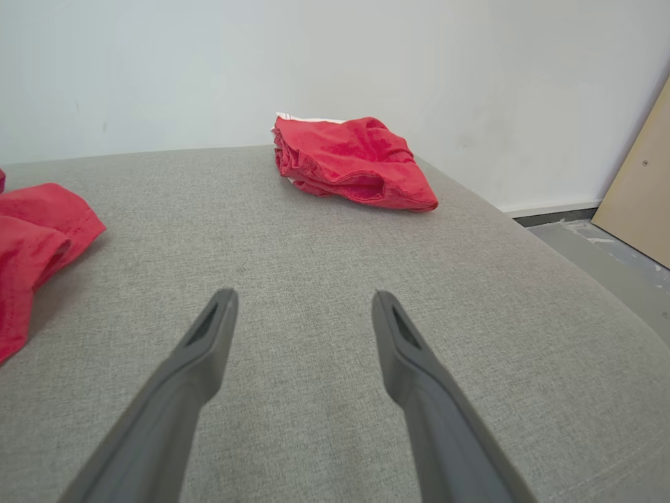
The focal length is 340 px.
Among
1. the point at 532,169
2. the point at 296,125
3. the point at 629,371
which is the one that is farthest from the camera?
the point at 532,169

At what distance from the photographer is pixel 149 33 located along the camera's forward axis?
19.36 inches

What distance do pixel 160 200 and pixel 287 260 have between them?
139 mm

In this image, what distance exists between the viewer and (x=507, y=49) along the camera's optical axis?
71.4 centimetres

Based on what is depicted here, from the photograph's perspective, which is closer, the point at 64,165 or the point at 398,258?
the point at 398,258

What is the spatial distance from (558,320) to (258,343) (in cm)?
20.4

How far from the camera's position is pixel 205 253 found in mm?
244

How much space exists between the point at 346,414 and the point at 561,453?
11.1 cm

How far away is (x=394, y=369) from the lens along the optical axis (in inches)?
3.40

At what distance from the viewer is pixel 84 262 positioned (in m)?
0.220

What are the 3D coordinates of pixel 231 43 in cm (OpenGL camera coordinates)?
(-16.8, 33.7, -53.8)

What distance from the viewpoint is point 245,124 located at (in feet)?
2.029

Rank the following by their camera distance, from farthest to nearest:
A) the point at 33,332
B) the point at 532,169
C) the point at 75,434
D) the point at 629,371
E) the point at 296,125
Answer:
the point at 532,169 → the point at 296,125 → the point at 629,371 → the point at 33,332 → the point at 75,434

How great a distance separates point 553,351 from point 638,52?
999 mm

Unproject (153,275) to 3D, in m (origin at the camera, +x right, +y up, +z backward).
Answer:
(-0.122, -0.016, -0.221)

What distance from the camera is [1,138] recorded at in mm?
491

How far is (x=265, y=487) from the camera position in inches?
5.73

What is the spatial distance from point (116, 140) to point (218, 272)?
484mm

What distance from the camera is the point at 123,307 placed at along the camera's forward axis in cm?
19.9

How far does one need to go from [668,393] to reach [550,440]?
100mm

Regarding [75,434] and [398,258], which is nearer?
[75,434]

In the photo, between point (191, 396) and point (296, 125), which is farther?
point (296, 125)

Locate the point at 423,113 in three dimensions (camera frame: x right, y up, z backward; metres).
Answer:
(0.186, 0.290, -0.733)
